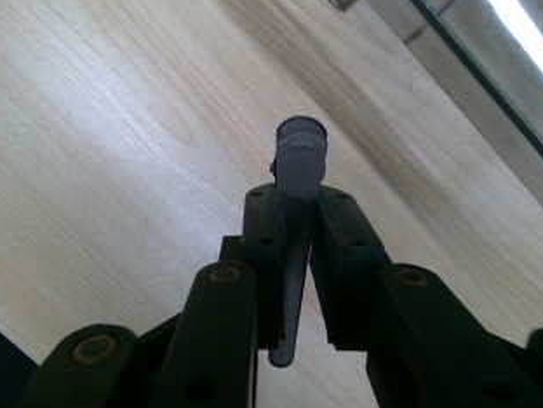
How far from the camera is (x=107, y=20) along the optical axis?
0.504ft

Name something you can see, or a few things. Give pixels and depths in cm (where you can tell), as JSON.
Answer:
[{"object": "rod", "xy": [298, 161], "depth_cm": 8.7}, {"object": "box wall", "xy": [526, 108]}]

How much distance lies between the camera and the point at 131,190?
16.6cm

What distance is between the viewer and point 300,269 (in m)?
0.097

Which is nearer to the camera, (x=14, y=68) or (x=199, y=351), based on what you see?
(x=199, y=351)

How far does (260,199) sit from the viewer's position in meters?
0.094

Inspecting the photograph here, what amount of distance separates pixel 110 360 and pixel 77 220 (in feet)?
0.434

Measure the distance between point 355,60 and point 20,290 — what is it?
184 mm

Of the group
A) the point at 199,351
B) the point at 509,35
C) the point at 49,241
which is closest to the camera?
the point at 199,351

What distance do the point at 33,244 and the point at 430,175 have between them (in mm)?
180

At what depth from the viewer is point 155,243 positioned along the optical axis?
170 millimetres

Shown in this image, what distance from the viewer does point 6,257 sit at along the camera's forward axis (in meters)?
0.174

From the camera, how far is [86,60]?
0.157 metres

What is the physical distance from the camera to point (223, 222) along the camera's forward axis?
0.167 m

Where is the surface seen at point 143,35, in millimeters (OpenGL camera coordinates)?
(-53, 69, -154)

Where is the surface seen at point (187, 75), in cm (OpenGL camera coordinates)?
(-3.5, 5.3, -15.6)

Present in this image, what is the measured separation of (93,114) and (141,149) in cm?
2.5
